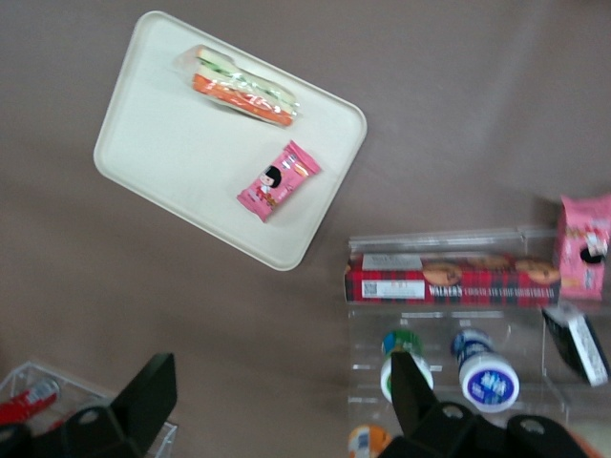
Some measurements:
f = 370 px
[request] Could you estimate how far the pink snack packet @ (293, 166) is from the fingertips of the gripper?
A: 3.8 inches B: 7.5 inches C: 15.1 inches
[reply] C
